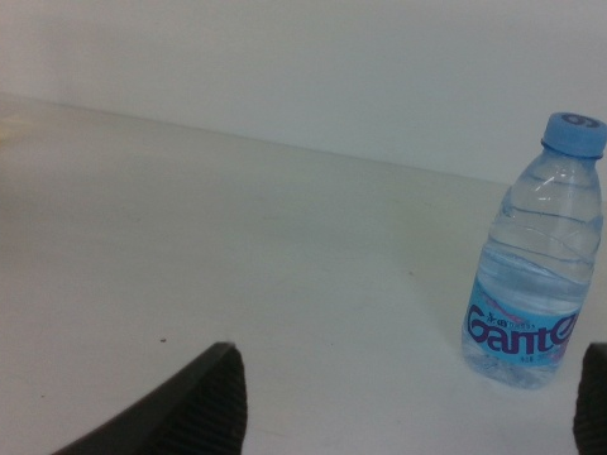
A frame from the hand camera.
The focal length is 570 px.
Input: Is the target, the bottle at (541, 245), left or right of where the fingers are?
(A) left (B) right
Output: B
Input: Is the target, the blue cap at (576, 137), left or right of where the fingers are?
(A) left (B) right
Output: B
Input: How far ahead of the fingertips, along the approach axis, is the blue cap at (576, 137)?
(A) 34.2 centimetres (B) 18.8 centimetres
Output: B
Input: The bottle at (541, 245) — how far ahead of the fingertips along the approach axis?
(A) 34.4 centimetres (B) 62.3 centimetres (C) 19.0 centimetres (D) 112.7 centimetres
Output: C
